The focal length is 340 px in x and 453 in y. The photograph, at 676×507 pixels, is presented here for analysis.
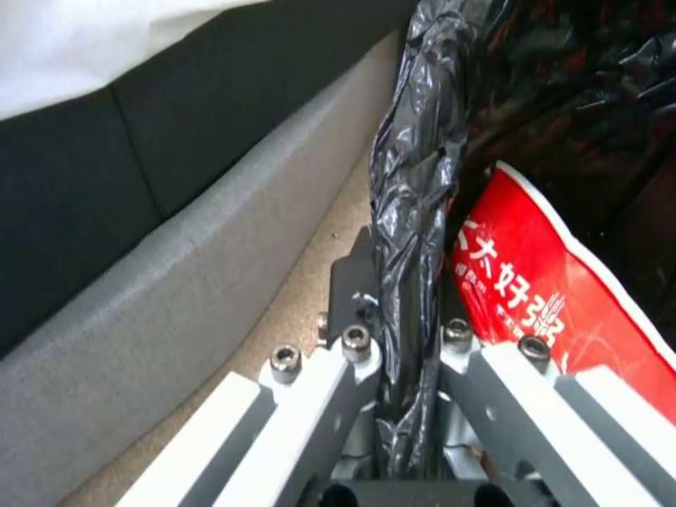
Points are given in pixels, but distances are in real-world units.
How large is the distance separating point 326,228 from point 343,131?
0.133m

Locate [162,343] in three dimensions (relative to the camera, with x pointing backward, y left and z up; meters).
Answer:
(-0.365, 0.187, -0.071)

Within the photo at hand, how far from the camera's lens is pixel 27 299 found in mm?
268

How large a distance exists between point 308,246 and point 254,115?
226 millimetres

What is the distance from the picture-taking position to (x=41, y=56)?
0.220 metres

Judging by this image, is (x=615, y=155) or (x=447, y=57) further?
(x=615, y=155)

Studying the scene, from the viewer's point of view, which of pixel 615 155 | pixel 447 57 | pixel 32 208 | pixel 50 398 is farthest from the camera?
pixel 50 398

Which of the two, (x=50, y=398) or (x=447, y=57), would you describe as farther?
(x=50, y=398)

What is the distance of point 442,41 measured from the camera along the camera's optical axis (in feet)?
0.366

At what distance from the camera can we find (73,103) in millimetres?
251

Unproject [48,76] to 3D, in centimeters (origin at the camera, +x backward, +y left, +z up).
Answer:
(-22.6, 19.3, 9.1)

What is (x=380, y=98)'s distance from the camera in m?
0.753

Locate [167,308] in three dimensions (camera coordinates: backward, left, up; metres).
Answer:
(-0.355, 0.176, -0.041)

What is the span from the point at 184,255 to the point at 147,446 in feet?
0.630

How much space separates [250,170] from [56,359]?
237 mm

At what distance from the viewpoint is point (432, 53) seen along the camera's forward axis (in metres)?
0.112

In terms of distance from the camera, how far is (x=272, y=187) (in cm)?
44.2

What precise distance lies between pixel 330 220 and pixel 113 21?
1.412 ft

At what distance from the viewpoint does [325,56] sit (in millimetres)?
502

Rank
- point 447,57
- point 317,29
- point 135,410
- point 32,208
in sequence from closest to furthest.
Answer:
point 447,57, point 32,208, point 135,410, point 317,29

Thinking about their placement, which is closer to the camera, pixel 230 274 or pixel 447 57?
pixel 447 57

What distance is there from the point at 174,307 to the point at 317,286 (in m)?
0.236

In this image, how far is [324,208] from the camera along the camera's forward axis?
0.629 metres
